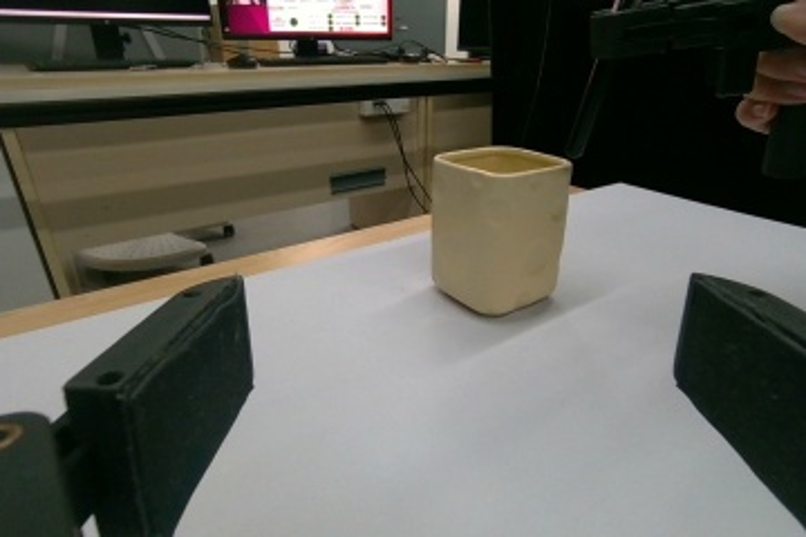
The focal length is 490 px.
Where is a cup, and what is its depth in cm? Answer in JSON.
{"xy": [500, 184], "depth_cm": 31.3}
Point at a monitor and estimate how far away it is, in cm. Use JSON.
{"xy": [345, 23], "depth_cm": 175.9}
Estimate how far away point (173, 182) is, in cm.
134.3
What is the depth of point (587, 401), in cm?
27.8
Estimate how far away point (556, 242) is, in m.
0.359
